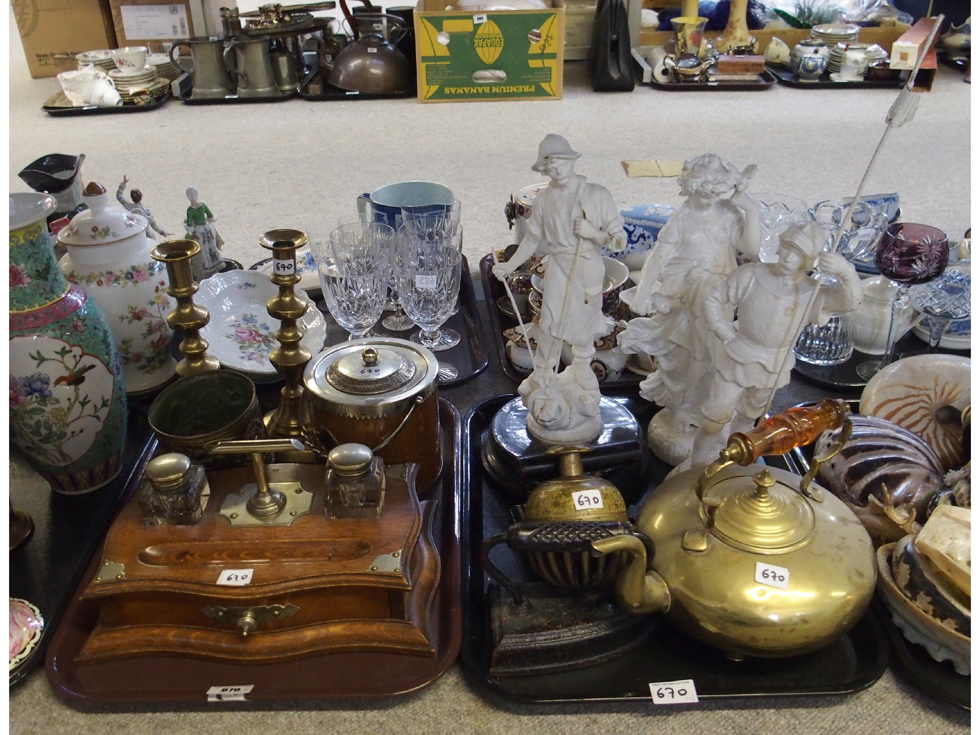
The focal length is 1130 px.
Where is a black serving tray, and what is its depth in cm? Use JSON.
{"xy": [662, 639], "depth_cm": 98.3}
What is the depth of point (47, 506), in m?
1.12
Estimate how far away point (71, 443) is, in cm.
107.6
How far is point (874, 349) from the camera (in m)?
1.38
